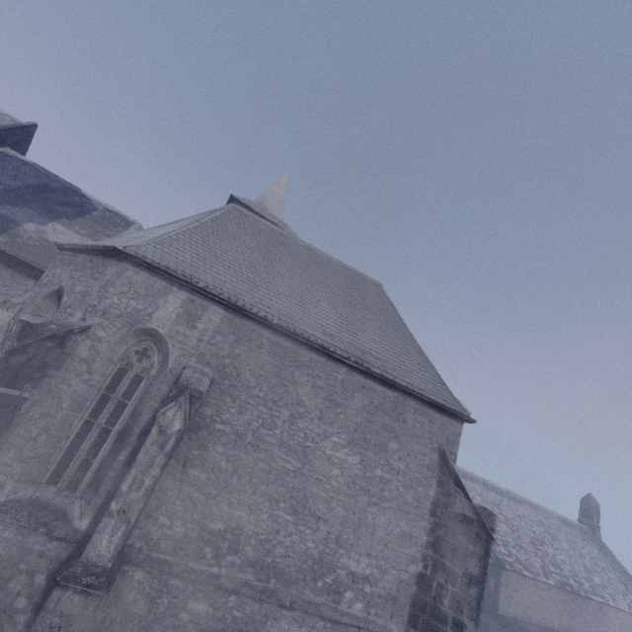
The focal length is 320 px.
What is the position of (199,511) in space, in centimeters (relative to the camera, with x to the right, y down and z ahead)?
(-242, 406, 658)

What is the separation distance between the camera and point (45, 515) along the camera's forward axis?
582 centimetres

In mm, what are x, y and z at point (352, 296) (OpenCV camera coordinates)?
(1283, -686, 11250)

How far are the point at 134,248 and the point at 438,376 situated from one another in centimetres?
922

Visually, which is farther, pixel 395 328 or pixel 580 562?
pixel 580 562

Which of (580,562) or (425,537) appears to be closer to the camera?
(425,537)

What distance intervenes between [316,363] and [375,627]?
19.2 feet

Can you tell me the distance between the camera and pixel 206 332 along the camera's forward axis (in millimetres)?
7566

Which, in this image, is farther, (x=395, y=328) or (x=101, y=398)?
(x=395, y=328)

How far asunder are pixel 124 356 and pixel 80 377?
90 centimetres

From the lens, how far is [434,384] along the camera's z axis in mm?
9445

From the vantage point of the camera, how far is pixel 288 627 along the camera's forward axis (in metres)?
6.36

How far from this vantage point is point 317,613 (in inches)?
260

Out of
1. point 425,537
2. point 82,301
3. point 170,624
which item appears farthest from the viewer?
point 425,537

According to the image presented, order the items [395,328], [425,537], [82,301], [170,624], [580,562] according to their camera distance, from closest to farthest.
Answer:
[170,624] → [82,301] → [425,537] → [395,328] → [580,562]

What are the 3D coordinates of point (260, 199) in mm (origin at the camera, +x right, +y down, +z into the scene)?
(-3297, -6856, 18672)

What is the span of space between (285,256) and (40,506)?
871 centimetres

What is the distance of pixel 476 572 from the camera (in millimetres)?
7152

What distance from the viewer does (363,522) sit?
295 inches

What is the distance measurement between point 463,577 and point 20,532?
8974mm

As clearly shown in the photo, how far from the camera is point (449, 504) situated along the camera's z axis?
7945mm

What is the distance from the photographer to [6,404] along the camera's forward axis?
5703mm

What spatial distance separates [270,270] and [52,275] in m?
5.59
